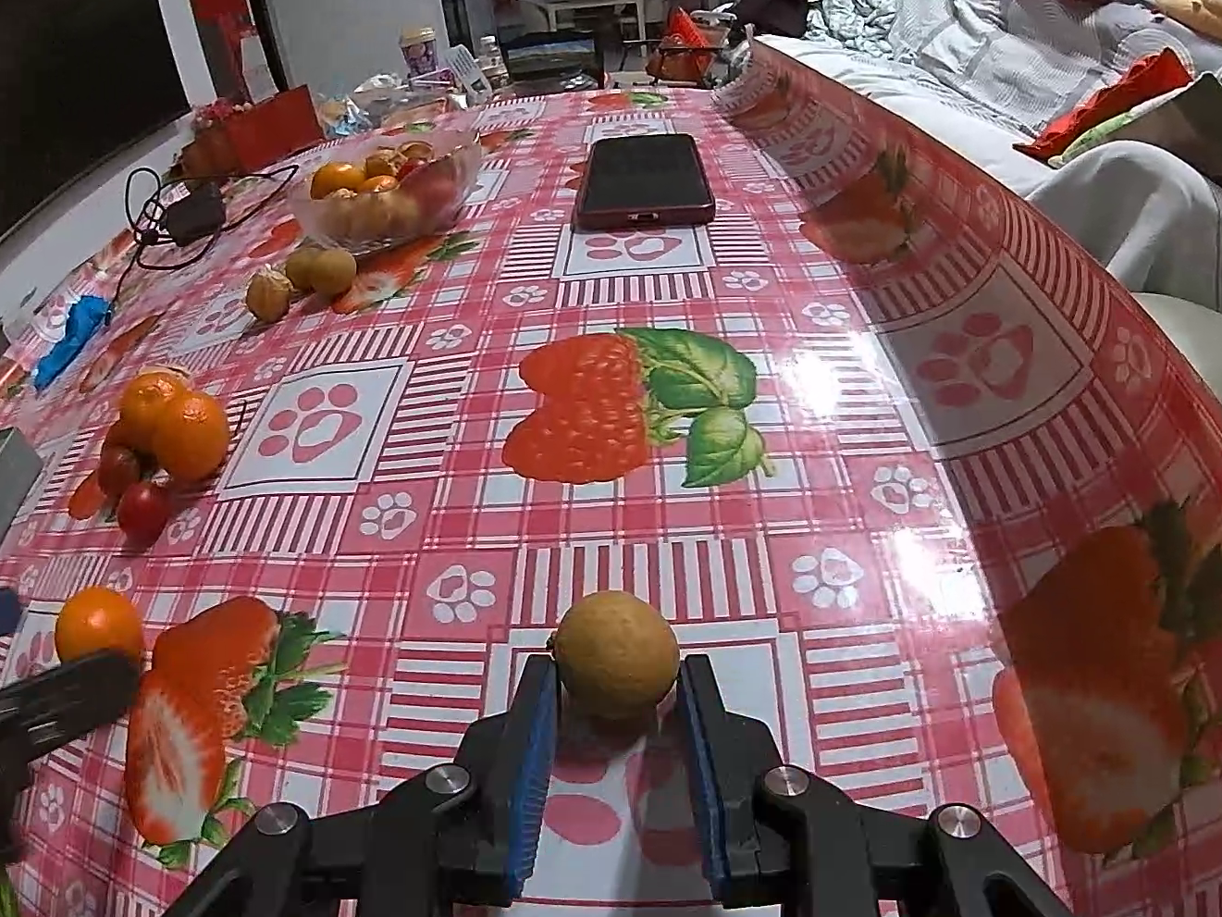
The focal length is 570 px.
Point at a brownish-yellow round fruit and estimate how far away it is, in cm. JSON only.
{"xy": [614, 665], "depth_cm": 10.6}
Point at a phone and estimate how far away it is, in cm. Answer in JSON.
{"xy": [645, 181], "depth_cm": 28.9}
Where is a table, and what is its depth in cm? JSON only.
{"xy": [797, 540], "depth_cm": 14.8}
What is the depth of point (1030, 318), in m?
0.145
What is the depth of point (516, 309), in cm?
23.0
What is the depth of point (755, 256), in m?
0.243
